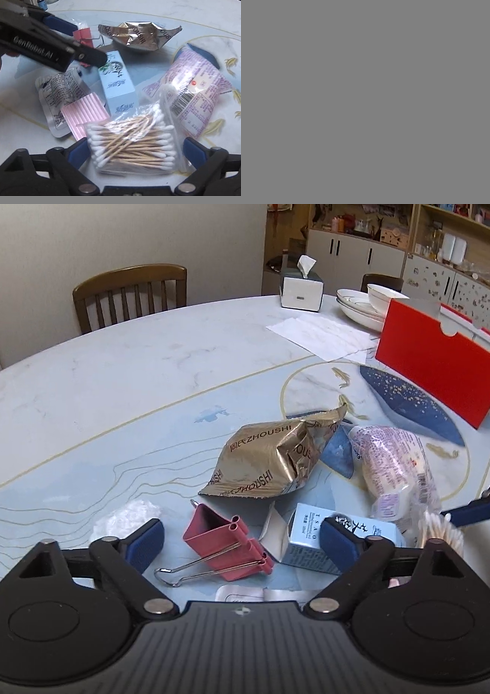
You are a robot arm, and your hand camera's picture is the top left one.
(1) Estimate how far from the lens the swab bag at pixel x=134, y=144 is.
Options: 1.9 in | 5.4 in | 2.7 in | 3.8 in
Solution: 5.4 in
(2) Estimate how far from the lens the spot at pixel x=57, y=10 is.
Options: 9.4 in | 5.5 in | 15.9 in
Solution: 15.9 in
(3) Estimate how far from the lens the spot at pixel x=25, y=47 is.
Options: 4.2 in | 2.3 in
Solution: 4.2 in
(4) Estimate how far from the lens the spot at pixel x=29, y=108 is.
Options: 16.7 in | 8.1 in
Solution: 8.1 in
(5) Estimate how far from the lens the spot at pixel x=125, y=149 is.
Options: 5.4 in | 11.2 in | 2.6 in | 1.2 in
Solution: 5.4 in
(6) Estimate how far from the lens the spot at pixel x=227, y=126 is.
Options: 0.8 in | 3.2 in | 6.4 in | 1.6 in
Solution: 6.4 in
